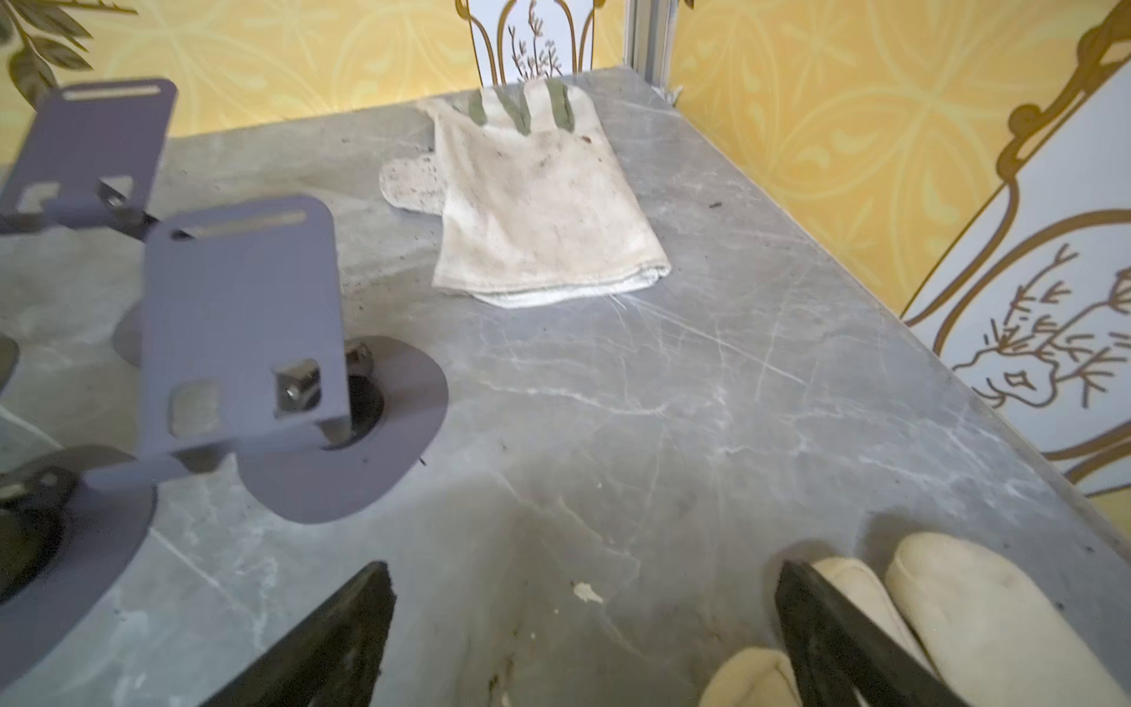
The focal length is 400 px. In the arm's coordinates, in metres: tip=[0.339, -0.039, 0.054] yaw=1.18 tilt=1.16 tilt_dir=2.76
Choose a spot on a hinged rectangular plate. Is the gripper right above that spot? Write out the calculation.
Hinged rectangular plate: at (238, 307)
Going straight down, the gripper lands at: (583, 620)
Error right in the image: about -0.110 m
Error up in the image: about 0.069 m
Image right, in the arm's axes = (cos(yaw), sin(yaw)) = (cos(1.18), sin(1.18)) = (0.381, 0.925)
Image up, in the arm's axes = (-sin(yaw), cos(yaw)) = (-0.925, 0.381)
Move = error right * image right + error up * image up = -0.110 * (0.381, 0.925) + 0.069 * (-0.925, 0.381) = (-0.106, -0.075) m
New position = tip + move = (0.339, -0.039) + (-0.106, -0.075) = (0.233, -0.114) m
Distance to move = sqrt((-0.106)^2 + (-0.075)^2) = 0.130 m
Lined up (within 0.02 m)? 0.130 >= 0.02, so no
